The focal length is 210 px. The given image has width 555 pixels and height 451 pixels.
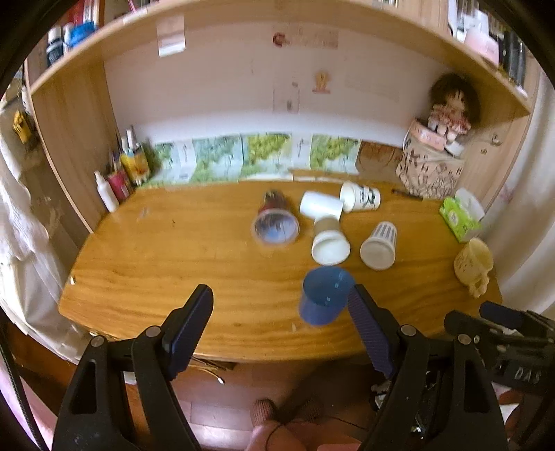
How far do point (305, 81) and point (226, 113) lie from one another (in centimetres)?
23.6

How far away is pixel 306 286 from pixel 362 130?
0.53 meters

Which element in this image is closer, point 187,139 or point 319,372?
point 187,139

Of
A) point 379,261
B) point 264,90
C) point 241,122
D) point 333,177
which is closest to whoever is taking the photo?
point 379,261

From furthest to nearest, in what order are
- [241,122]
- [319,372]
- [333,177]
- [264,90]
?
[319,372] → [333,177] → [241,122] → [264,90]

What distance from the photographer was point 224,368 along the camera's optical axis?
739 mm

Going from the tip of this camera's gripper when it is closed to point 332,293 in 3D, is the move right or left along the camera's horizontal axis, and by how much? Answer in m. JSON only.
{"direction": "right", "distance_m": 0.071}

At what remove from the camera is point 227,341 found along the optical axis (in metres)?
0.30

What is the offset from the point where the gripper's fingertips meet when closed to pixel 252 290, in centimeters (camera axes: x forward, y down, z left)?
(23.6, 7.0, 4.5)

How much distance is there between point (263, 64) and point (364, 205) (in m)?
0.44

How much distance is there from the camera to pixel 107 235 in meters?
0.44

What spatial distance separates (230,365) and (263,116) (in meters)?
0.97

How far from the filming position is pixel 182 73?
0.42m

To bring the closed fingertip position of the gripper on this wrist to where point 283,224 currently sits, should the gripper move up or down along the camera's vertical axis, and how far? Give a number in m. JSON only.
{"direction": "up", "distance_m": 0.051}

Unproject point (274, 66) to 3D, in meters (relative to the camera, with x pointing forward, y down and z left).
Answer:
(0.429, -0.425, 0.010)

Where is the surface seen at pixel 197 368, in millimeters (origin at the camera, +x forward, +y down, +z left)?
(834, 671, 397)

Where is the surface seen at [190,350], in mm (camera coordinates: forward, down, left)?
(77, 52, 38)

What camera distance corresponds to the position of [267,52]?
0.40 m

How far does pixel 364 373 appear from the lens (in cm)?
84.4

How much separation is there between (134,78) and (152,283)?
577mm

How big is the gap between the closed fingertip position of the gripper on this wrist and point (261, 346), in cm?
22.6

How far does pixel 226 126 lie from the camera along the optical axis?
21.82 inches

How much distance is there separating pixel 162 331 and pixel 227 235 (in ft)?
1.26

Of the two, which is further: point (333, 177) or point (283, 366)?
point (283, 366)

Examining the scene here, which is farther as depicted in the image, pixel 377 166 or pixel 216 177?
pixel 377 166

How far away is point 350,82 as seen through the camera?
0.45 metres

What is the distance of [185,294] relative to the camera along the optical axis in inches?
13.92
